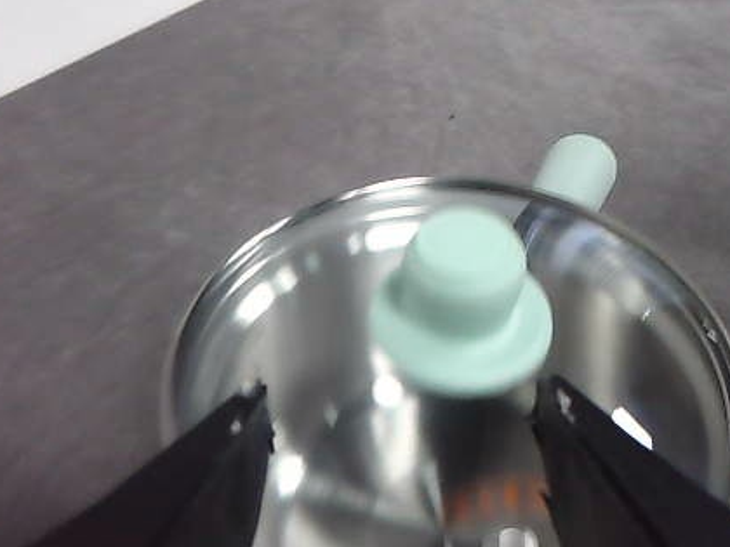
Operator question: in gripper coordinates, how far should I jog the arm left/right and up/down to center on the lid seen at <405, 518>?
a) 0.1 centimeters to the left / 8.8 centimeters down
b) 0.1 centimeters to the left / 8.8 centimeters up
a) 0.1 centimeters to the left / 8.8 centimeters down
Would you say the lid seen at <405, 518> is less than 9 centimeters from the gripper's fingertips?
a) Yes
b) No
b) No
